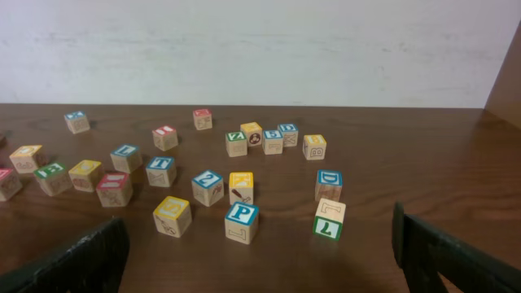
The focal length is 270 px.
**Which side of the fingers is the patterned cube located at 207,182 on, and how far over? Use centimeters. No need to be exact.**
7 cm left.

**which way to nudge the arm for the yellow-faced cube located at 313,146, left or right**
Right.

**Would the patterned cube located at 207,182 remain out ahead of the end effector after it moves 10 cm forward? Return a boolean.**
True

